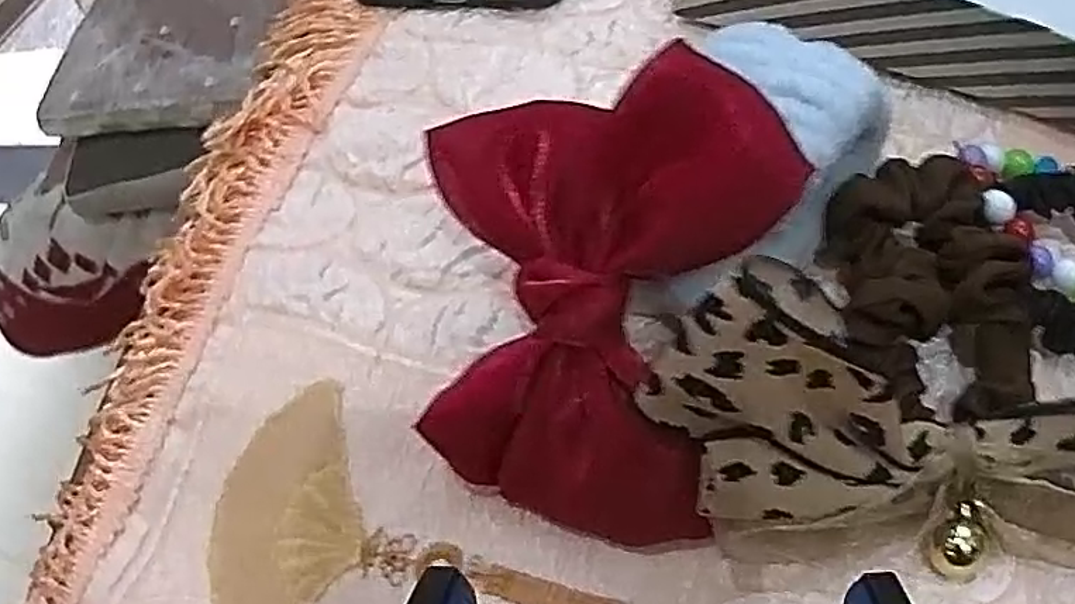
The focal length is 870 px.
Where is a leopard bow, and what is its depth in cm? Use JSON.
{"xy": [810, 448], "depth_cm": 17.1}
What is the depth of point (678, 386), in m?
0.168
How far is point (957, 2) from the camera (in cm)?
20.9
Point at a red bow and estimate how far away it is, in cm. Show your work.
Pixel: (662, 180)
Endpoints: (519, 504), (645, 63)
Apparent span = √((645 - 519)² + (504 - 63)²) = 459 px
Physical span ≈ 10.0 cm
Depth = focal length · physical span / apparent span = 870 · 10.0 / 459 = 19.0 cm
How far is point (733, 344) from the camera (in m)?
0.156
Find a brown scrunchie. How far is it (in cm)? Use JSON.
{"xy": [960, 276], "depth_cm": 19.7}
